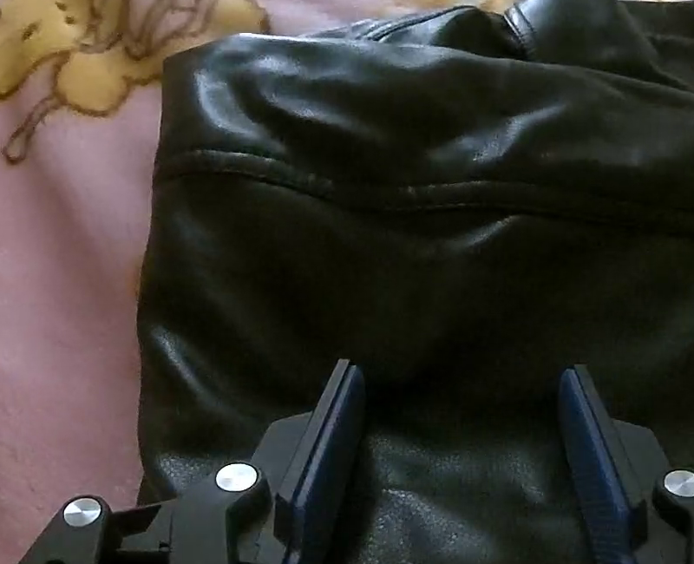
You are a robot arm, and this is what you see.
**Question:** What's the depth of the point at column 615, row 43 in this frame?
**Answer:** Depth: 191 millimetres.

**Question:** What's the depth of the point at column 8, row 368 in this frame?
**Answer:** Depth: 139 millimetres.

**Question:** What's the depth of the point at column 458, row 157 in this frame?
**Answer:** Depth: 136 millimetres.

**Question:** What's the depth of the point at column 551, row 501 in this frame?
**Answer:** Depth: 98 millimetres.

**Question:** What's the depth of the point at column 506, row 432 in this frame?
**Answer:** Depth: 113 millimetres.

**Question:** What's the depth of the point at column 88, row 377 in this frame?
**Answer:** Depth: 139 millimetres.

